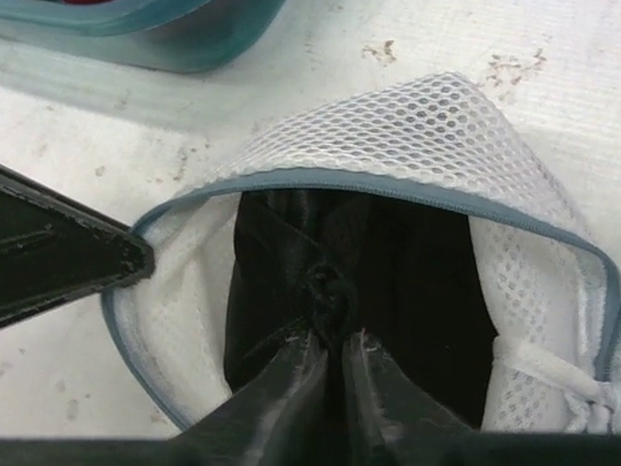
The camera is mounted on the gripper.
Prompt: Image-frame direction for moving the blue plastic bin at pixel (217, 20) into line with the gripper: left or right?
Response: right

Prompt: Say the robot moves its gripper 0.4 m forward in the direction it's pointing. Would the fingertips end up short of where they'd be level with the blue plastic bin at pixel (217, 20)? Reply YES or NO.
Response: NO

